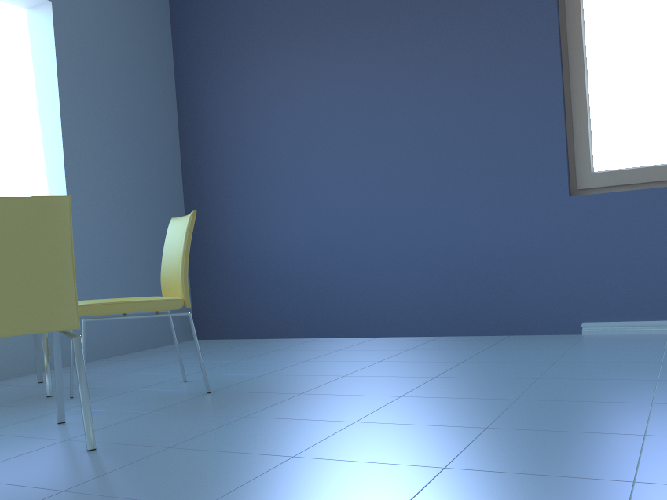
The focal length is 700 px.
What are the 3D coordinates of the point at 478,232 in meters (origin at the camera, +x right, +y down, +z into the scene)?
(0.79, -0.09, 3.78)

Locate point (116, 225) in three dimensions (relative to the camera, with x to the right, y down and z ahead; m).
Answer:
(-1.28, -0.14, 4.15)

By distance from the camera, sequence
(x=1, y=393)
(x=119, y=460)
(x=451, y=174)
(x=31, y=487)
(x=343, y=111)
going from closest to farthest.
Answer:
(x=31, y=487) < (x=119, y=460) < (x=1, y=393) < (x=451, y=174) < (x=343, y=111)

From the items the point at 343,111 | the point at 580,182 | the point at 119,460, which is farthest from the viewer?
the point at 343,111

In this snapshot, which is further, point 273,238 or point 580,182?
point 273,238

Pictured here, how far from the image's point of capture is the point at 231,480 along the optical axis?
154cm

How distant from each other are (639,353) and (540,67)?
1.59 meters

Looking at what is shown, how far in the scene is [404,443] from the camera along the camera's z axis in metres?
1.74

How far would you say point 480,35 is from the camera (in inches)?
148

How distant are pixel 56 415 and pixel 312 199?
218 centimetres

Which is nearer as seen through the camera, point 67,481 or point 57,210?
point 67,481

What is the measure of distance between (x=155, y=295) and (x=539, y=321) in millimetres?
2329

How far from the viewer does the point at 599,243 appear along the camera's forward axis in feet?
11.5

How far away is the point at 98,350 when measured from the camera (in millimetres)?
3948

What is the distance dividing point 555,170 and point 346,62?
54.5 inches

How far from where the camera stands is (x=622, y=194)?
3438mm

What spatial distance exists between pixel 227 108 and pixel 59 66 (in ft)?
3.45

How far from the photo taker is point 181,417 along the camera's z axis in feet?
7.40

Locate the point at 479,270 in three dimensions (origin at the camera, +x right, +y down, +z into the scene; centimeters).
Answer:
(80, 11, 378)

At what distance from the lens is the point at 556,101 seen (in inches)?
141

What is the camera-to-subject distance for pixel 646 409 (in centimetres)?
190

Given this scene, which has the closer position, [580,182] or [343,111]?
[580,182]

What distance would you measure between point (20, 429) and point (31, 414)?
0.25m
